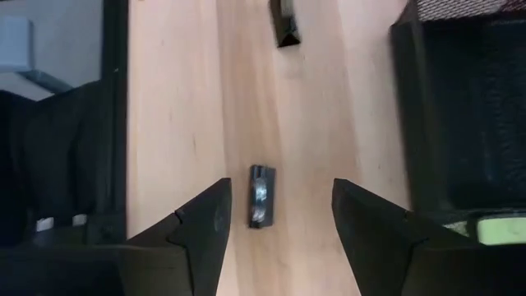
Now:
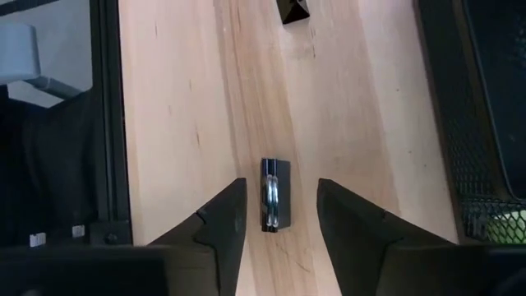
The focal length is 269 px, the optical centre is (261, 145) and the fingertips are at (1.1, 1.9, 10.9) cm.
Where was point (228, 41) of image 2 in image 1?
[228, 59]
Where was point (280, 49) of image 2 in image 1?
[274, 70]
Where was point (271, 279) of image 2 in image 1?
[252, 272]
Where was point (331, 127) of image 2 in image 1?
[314, 140]
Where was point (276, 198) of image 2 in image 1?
[262, 200]
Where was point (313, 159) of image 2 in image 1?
[296, 167]
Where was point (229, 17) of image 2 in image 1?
[231, 38]
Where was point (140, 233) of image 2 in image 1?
[135, 225]
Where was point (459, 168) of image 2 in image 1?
[419, 185]
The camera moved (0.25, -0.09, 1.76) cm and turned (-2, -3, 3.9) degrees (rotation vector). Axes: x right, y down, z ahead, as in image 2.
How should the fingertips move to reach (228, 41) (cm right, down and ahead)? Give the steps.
Match in image 1: (228, 59)
Lens distortion: small
Without the rotation = (228, 59) rotated by (2, 3, -3.9) degrees = (236, 51)
Shift in y = 51 - 41 = 10 px
Pixels from centre = 51 - 145 = -94 px
Depth = (focal length · move down - pixels from centre · move ahead) / shift = (269 · (-0.09) - (-94) · 1.76) / 10 = (-24.21 - (-165.44)) / 10 = 141.23 / 10 = 14.1 cm
Right of the camera = (x - centre x) · depth / focal length = (228 - 261) · 14.1 / 269 = -1.7 cm
Down from the camera = (y - centre y) · depth / focal length = (41 - 145) · 14.1 / 269 = -5.5 cm
Offset = (right, down, depth) - fingertips = (-1.7, -5.5, 14.1) - (1.1, 1.9, 10.9) = (-2.8, -7.4, 3.2) cm
Would closing now pinch that exact spot? no
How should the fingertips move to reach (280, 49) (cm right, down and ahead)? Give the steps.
Match in image 1: (274, 70)
Lens distortion: small
Without the rotation = (274, 70) rotated by (2, 3, -3.9) degrees = (283, 58)
Shift in y = 58 - 49 = 9 px, too small to triangulate
Depth ≈ 14.1 cm
Right of the camera = (x - centre x) · depth / focal length = (280 - 261) · 14.1 / 269 = 1.0 cm
Down from the camera = (y - centre y) · depth / focal length = (49 - 145) · 14.1 / 269 = -5.0 cm
Offset = (right, down, depth) - fingertips = (1.0, -5.0, 14.1) - (1.1, 1.9, 10.9) = (-0.1, -6.9, 3.2) cm
Would closing now pinch that exact spot? no
